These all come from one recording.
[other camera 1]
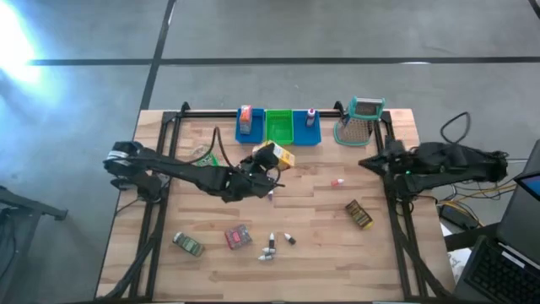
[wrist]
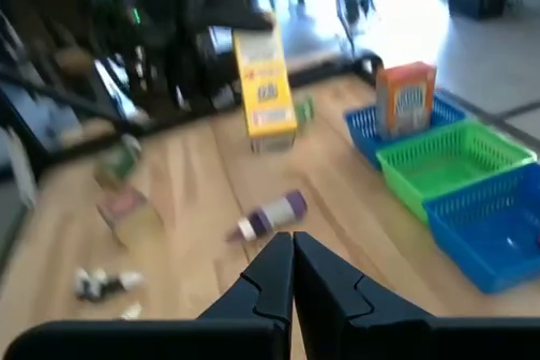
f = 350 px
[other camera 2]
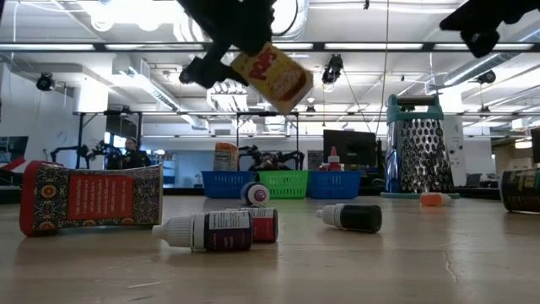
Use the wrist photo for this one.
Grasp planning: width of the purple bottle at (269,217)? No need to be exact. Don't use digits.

four centimetres

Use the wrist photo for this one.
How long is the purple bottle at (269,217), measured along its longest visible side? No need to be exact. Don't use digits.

twelve centimetres

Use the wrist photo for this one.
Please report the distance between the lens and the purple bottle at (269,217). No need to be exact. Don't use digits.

forty-six centimetres

